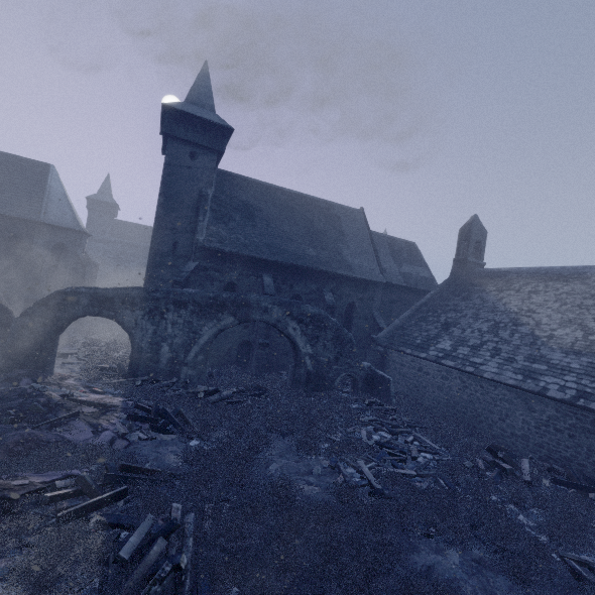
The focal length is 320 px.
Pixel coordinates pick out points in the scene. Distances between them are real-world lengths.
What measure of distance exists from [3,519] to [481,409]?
16.1 m

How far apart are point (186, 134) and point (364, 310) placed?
16597mm

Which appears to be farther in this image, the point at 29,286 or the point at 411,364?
the point at 29,286

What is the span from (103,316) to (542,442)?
18.3 meters

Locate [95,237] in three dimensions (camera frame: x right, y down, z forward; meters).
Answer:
(-25.58, -7.63, 41.62)

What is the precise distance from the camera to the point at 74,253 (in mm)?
24844

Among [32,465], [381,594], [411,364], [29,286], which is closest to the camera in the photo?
[381,594]

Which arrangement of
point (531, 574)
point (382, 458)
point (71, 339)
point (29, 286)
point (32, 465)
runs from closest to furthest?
point (531, 574) < point (32, 465) < point (382, 458) < point (71, 339) < point (29, 286)

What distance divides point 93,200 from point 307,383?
5067cm

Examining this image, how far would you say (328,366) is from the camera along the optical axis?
17.2m

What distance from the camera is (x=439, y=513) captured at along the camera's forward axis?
7.88 metres

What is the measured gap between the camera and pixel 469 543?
740cm

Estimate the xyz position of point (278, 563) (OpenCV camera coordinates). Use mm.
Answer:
(-319, 4678, 5756)

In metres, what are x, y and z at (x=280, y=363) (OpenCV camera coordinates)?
(-1.05, 4.29, 21.11)

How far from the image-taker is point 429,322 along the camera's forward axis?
20530mm

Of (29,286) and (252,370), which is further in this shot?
(29,286)

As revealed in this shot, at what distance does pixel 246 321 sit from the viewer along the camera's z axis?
15822 mm

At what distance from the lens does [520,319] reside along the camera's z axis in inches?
637

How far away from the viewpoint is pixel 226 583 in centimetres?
532

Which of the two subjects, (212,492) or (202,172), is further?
(202,172)

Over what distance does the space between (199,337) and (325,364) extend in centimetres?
659

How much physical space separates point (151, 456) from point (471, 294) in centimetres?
1956

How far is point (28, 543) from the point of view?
5.76 metres
